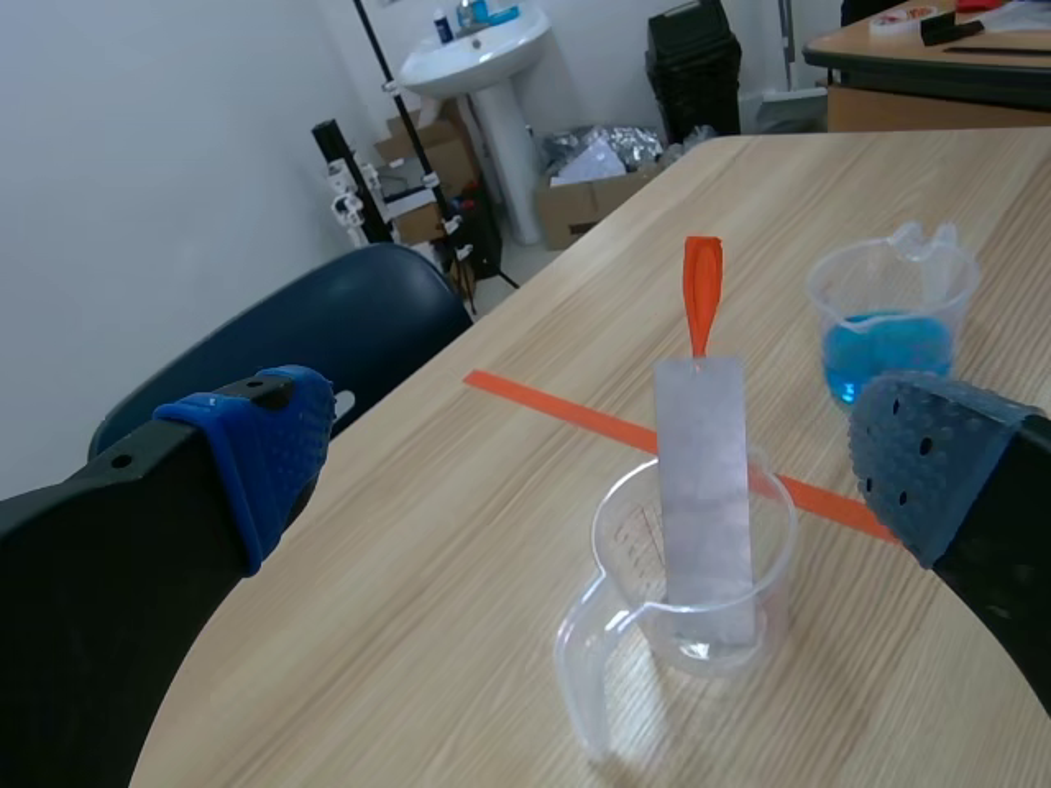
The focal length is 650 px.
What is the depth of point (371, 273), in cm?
74.9
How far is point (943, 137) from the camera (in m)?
0.695
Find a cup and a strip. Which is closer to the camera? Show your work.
Cup: pixel (626, 598), depth ≈ 29.1 cm
Strip: pixel (812, 499), depth ≈ 38.8 cm
Depths: 29.1 < 38.8
Closer to the camera: cup
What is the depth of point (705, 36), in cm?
218.9
